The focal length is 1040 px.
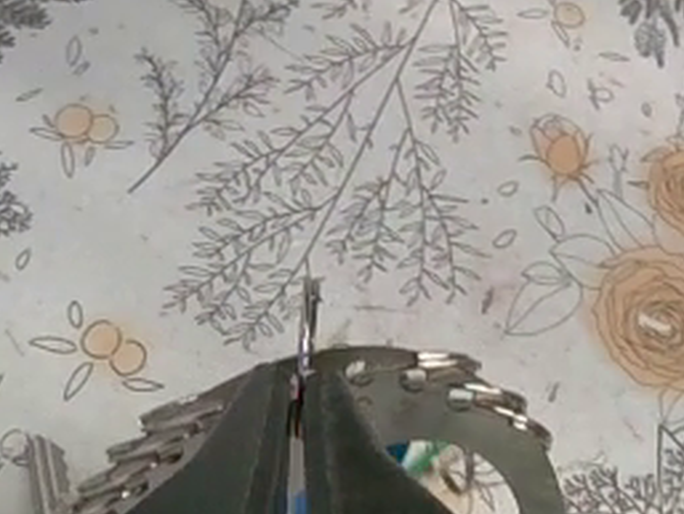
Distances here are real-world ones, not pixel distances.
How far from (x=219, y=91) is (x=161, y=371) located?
0.080m

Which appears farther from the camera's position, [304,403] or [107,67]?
[107,67]

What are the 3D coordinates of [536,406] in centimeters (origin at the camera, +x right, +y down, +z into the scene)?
(4.8, 3.7, 26.0)

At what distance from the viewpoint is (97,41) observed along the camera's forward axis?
279 millimetres

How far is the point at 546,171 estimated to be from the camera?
28.8 cm

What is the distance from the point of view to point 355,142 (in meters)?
0.281

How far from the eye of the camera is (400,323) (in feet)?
0.858

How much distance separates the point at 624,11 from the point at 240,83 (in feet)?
0.397

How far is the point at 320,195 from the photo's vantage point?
0.272 m

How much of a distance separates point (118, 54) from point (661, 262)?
0.516 feet

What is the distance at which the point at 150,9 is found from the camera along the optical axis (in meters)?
0.286

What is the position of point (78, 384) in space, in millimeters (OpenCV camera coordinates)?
(-62, 30, 241)

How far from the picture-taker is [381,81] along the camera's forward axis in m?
0.290

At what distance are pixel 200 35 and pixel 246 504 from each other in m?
0.212

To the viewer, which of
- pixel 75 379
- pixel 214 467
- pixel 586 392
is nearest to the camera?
pixel 214 467

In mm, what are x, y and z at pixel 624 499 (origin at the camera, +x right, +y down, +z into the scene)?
(69, 59, 253)

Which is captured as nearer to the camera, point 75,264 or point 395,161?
point 75,264

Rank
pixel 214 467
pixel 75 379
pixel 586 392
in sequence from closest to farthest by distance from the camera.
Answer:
1. pixel 214 467
2. pixel 75 379
3. pixel 586 392

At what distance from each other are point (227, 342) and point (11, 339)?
0.051 m

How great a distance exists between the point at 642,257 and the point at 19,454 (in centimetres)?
16.8

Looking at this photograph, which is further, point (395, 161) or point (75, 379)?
point (395, 161)

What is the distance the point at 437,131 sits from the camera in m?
0.286

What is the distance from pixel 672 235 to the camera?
0.939 feet
